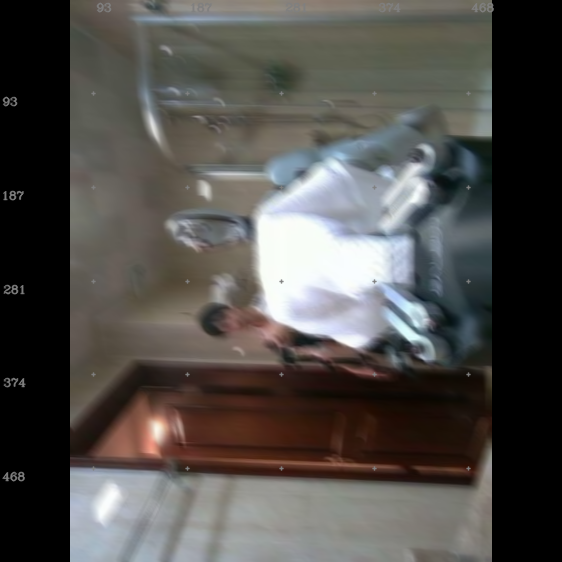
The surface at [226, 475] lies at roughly 1.25 m from the camera.
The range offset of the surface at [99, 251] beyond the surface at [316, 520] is 0.91 m.
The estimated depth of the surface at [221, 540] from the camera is 1.03 m.
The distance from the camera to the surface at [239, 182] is 2.57 m.
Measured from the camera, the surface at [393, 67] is 1.73 m away.
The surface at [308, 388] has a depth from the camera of 1.95 m.
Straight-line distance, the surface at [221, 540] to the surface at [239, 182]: 2.41 m.
